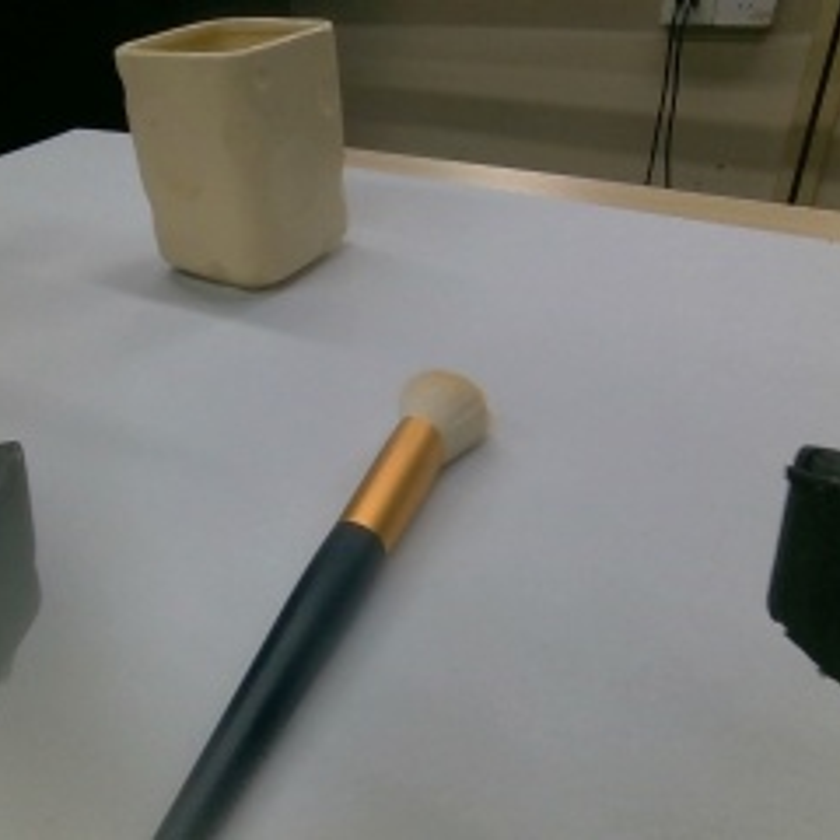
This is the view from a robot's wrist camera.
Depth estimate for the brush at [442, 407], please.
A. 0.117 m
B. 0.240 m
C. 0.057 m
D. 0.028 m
B
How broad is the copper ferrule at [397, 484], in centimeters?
1.6 cm
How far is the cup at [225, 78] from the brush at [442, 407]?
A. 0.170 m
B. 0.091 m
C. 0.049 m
A
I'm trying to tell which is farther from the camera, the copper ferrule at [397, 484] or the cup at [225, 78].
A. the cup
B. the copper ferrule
A
